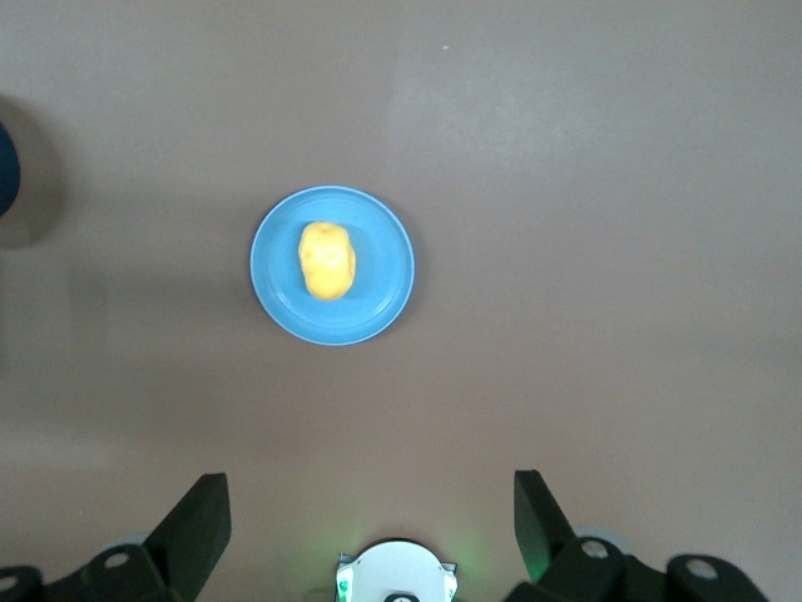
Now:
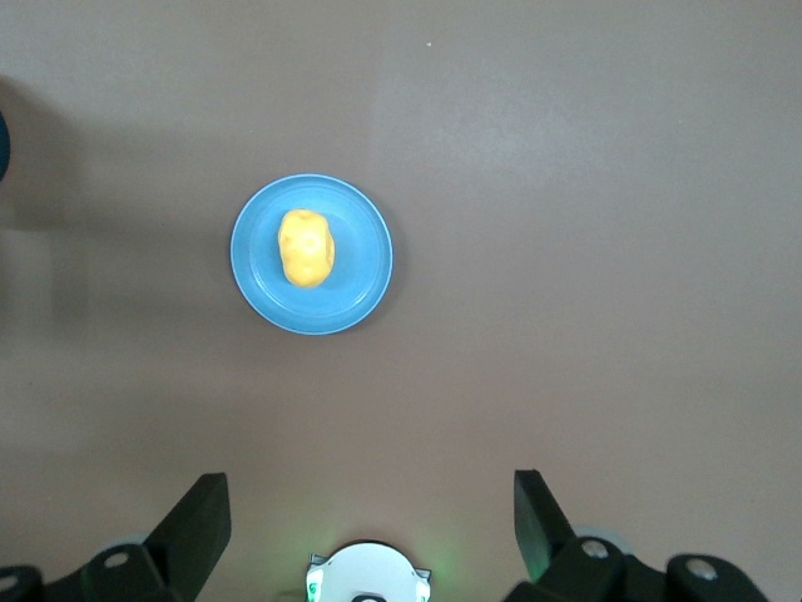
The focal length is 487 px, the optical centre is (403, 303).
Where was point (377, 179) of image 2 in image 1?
[396, 187]
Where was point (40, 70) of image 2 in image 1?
[45, 88]
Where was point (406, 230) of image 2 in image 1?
[426, 237]
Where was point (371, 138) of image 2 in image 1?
[388, 146]
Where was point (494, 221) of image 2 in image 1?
[514, 225]
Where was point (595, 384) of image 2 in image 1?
[616, 381]
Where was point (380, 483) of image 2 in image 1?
[405, 484]
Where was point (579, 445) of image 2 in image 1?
[600, 440]
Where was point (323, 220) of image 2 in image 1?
[344, 232]
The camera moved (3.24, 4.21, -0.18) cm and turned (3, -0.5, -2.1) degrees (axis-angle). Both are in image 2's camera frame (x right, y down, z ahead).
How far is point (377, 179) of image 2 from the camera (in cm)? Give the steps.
Same point in image 1: (396, 187)
Lens distortion: small
With the camera's turn undone = (396, 187) rotated by (-3, 0.5, 2.1) degrees = (404, 214)
Disparity in y = 214 − 179 = 35 px
Pixels from centre = 214 − 303 = -89 px
Depth = (focal length × move down − pixels from centre × move ahead) ÷ disparity = (487 × 4.21 − (-89) × (-0.18)) ÷ 35 = (2050.27 − 16.02) ÷ 35 = 2034.25 ÷ 35 = 58.1 cm
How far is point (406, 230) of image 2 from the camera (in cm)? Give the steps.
Same point in image 1: (426, 237)
Lens distortion: small
With the camera's turn undone = (426, 237) rotated by (-3, 0.5, 2.1) degrees = (432, 264)
Disparity in y = 264 − 230 = 34 px
Pixels from centre = 264 − 303 = -39 px
Depth = (focal length × move down − pixels from centre × move ahead) ÷ disparity = (487 × 4.21 − (-39) × (-0.18)) ÷ 34 = (2050.27 − 7.02) ÷ 34 = 2043.25 ÷ 34 = 60.1 cm
